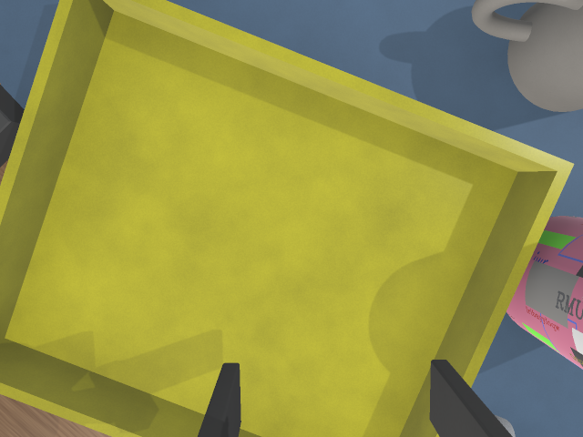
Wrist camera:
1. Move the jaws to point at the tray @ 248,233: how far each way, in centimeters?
left by 4.0 centimeters, then up by 3.7 centimeters
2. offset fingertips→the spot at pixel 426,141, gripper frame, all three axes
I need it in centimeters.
right by 6.5 centimeters, then up by 9.1 centimeters, then forward by 11.5 centimeters
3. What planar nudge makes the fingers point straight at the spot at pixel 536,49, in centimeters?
right by 11.0 centimeters, then up by 13.5 centimeters
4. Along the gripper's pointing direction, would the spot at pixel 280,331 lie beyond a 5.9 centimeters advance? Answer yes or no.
yes
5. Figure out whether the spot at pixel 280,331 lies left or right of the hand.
left
